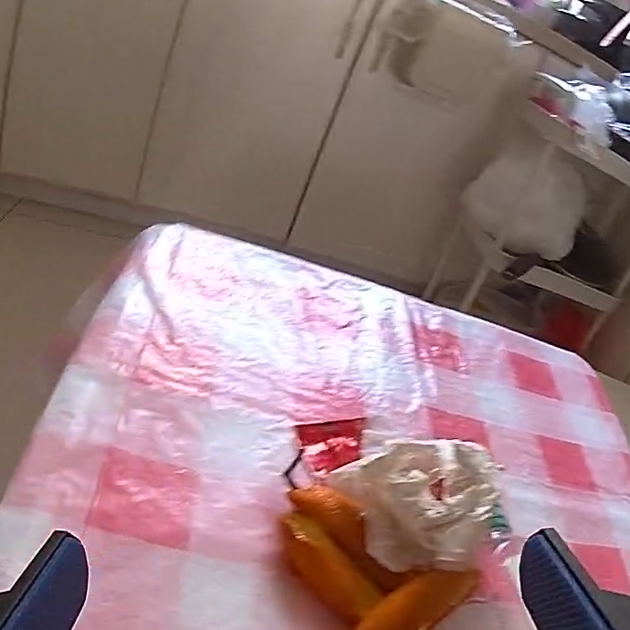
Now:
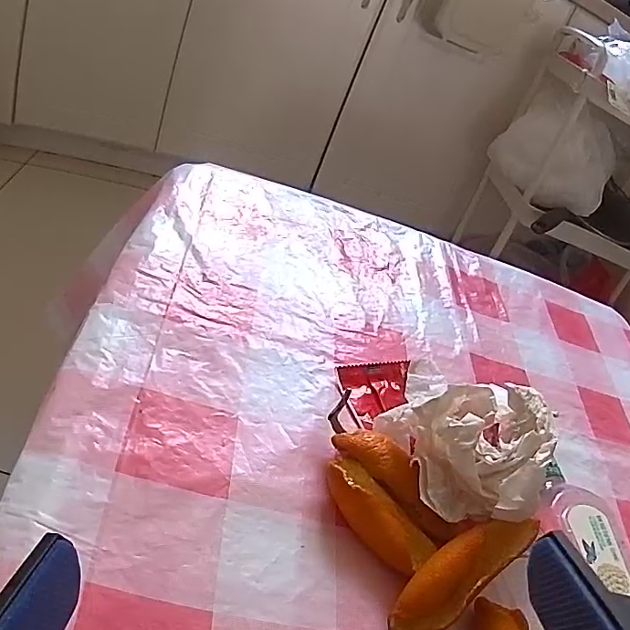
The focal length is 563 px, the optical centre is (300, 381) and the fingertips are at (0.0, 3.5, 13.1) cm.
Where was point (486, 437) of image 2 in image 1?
[431, 492]
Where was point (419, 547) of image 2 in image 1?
[366, 595]
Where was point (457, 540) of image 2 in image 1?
[402, 589]
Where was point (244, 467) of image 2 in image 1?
[203, 521]
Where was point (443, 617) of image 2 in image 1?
out of view
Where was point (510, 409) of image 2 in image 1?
[456, 464]
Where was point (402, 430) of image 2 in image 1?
[351, 486]
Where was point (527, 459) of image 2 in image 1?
[466, 513]
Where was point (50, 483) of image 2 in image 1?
[24, 536]
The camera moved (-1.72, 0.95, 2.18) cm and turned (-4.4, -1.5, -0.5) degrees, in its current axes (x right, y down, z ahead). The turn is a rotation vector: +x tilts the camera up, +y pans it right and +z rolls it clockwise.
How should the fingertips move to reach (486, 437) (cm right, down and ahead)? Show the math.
Same point in image 1: (431, 492)
Lens distortion: too large to triangulate
Estimated depth ≈ 27.5 cm
Right of the camera ≈ 9.5 cm
Down from the camera ≈ 2.9 cm
Offset = (right, down, depth) - fingertips = (9.5, 2.9, 27.5) - (0.0, 3.5, 13.1) = (9.5, -0.6, 14.4) cm
Would the fingertips close on that exact spot? no
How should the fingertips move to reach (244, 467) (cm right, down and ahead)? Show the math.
Same point in image 1: (203, 521)
Lens distortion: too large to triangulate
Estimated depth ≈ 28.4 cm
Right of the camera = (x - centre x) * depth / focal length = (244 - 300) * 28.4 / 563 = -2.8 cm
Down from the camera = (y - centre y) * depth / focal length = (467 - 381) * 28.4 / 563 = 4.3 cm
Offset = (right, down, depth) - fingertips = (-2.8, 4.3, 28.4) - (0.0, 3.5, 13.1) = (-2.8, 0.8, 15.3) cm
Would the fingertips close on that exact spot? no
